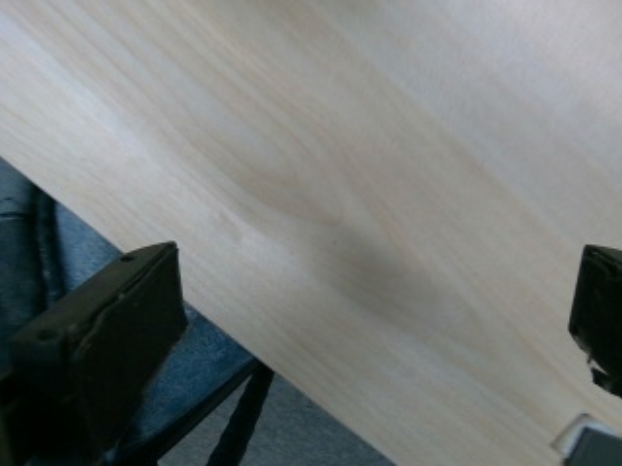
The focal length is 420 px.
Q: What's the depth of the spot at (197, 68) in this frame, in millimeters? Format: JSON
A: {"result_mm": 145}
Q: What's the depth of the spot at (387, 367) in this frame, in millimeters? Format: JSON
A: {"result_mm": 165}
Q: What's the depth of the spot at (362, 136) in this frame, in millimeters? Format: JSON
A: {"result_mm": 146}
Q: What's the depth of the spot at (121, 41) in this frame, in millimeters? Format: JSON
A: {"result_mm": 145}
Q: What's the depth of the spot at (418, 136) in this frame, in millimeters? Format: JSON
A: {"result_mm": 145}
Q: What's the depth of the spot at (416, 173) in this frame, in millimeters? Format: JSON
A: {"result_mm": 148}
